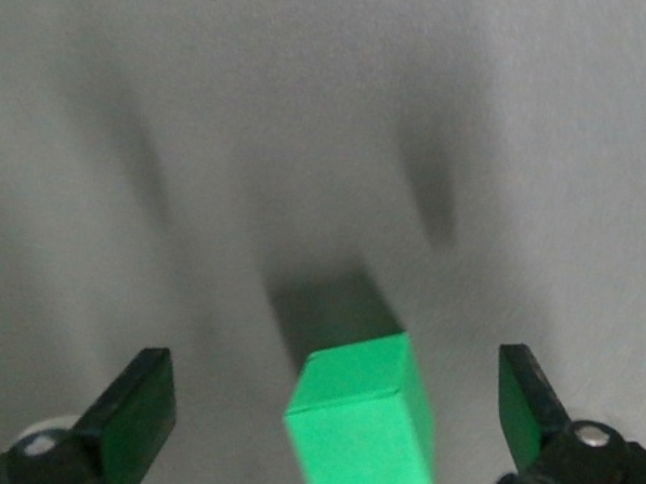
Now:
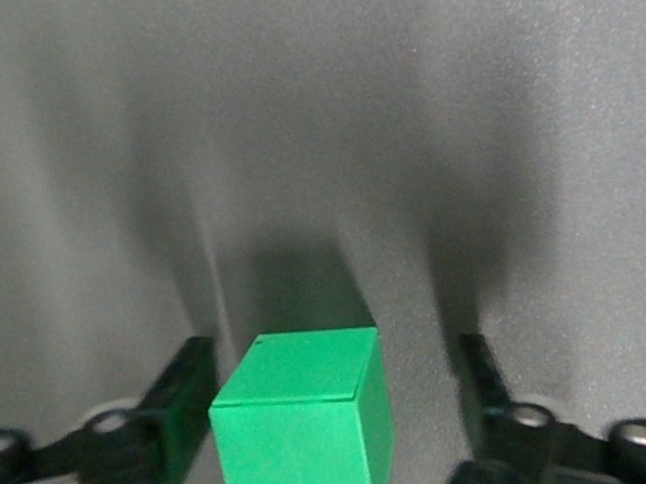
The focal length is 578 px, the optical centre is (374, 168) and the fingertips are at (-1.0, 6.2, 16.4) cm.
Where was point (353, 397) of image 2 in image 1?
[398, 391]
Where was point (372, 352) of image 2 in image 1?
[407, 353]
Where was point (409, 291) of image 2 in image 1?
[428, 299]
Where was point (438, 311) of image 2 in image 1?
[454, 313]
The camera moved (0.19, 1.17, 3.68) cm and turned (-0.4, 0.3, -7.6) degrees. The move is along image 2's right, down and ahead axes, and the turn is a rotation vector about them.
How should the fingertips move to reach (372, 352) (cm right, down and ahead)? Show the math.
In image 1: (407, 353)
Lens distortion: small
Without the rotation = (407, 353) rotated by (0.4, -0.3, 7.6) degrees = (379, 351)
Parallax in x = 379 - 372 = 7 px, too small to triangulate
Estimated depth ≈ 14.4 cm
Right of the camera = (x - centre x) · depth / focal length = (372 - 374) · 14.4 / 578 = 0.0 cm
Down from the camera = (y - centre y) · depth / focal length = (352 - 168) · 14.4 / 578 = 4.6 cm
From the fingertips = (right, down, depth) - fingertips = (0.0, 4.6, 14.4) - (-1.0, 6.2, 16.4) = (1.0, -1.6, -2.0) cm
If I closed now, would that point be between the fingertips? maybe
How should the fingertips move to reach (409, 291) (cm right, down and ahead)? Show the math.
In image 1: (428, 299)
Lens distortion: small
Without the rotation = (428, 299) rotated by (0.4, -0.3, 7.6) degrees = (407, 300)
Parallax in y = 300 - 291 = 9 px, too small to triangulate
Estimated depth ≈ 15.4 cm
Right of the camera = (x - centre x) · depth / focal length = (409 - 374) · 15.4 / 578 = 0.9 cm
Down from the camera = (y - centre y) · depth / focal length = (291 - 168) · 15.4 / 578 = 3.3 cm
From the fingertips = (right, down, depth) - fingertips = (0.9, 3.3, 15.4) - (-1.0, 6.2, 16.4) = (1.9, -2.9, -1.0) cm
If I closed now, would that point be between the fingertips? no
